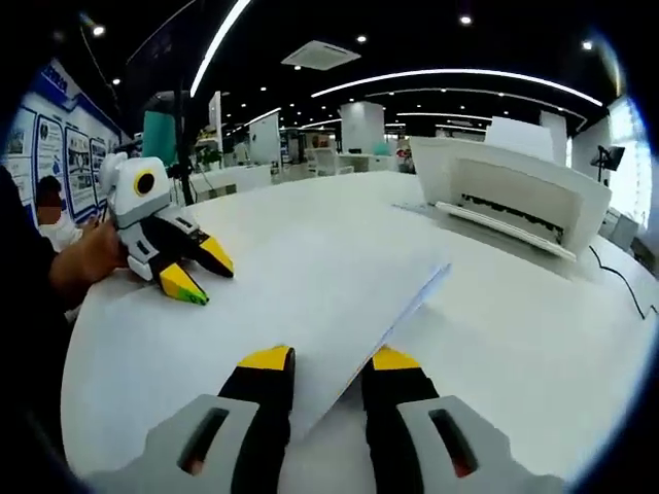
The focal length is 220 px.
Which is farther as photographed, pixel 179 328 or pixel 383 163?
pixel 383 163

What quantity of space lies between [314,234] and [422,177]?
0.273 m

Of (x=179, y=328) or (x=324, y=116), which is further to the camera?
(x=324, y=116)

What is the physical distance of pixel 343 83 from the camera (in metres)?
3.796

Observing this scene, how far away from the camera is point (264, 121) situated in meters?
2.323

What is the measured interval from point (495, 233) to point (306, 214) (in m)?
0.348

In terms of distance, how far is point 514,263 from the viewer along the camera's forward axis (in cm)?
20.5

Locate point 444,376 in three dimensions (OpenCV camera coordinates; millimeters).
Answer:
(70, 76, 101)

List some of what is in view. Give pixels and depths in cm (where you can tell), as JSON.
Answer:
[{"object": "cable", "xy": [624, 279]}, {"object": "white printer", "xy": [515, 186]}, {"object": "paper", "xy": [309, 298], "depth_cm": 17.7}]

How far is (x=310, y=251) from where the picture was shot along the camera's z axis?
25.6 cm

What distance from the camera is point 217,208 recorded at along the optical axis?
482mm

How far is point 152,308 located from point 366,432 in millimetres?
207

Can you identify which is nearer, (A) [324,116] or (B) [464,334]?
(B) [464,334]

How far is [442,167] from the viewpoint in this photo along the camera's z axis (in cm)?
35.2

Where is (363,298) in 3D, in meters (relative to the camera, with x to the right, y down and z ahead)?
(0.029, 0.040, 0.173)

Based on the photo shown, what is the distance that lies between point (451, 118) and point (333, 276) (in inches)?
253.62

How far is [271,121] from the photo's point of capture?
2209mm

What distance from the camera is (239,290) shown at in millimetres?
187
